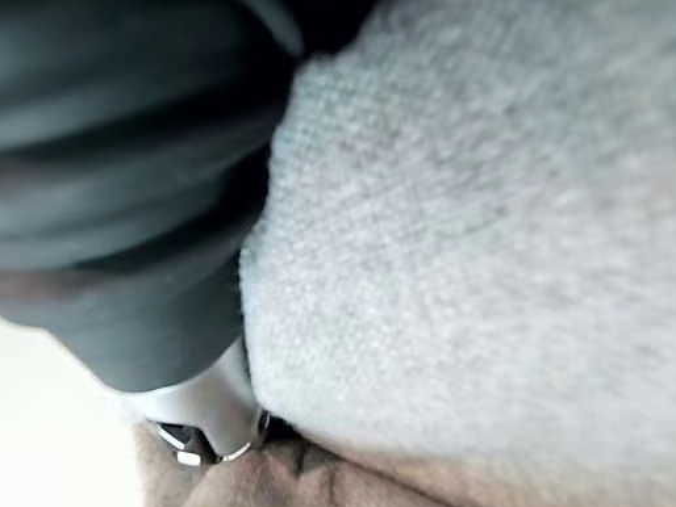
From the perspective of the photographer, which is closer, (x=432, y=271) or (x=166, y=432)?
(x=432, y=271)

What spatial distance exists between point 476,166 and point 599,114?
1.2cm

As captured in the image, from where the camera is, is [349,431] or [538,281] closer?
[538,281]

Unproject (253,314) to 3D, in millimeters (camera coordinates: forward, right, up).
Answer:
(69, -15, -11)

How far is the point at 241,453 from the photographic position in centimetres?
8.0

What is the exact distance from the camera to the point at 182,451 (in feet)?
0.264

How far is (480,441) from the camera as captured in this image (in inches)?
2.33

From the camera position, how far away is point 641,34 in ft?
0.120

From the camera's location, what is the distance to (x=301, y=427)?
7.5 centimetres

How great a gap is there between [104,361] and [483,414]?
0.060 m

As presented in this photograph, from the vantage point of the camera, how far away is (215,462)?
0.080 meters

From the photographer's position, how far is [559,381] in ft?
0.161

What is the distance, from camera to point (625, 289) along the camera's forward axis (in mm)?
42

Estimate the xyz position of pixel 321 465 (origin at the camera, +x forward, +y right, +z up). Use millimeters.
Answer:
(74, -3, -40)

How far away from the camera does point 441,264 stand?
51mm

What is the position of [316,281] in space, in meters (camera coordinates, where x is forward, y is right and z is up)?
(0.062, -0.003, -0.004)

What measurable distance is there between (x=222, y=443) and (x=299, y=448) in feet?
0.052

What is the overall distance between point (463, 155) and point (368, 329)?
2.8 centimetres

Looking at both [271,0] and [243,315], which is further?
[243,315]

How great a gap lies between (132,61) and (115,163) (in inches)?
0.43

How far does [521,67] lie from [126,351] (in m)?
0.067
